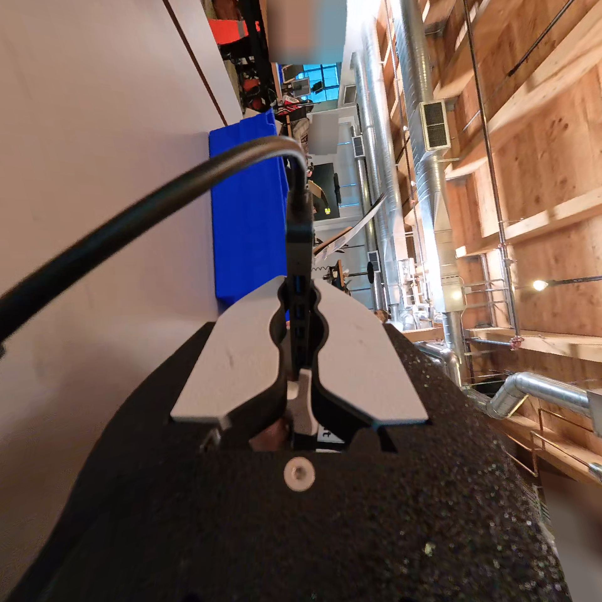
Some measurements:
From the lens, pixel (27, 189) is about 0.12 metres away.
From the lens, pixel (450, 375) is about 3.35 metres away.
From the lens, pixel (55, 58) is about 0.14 metres away.
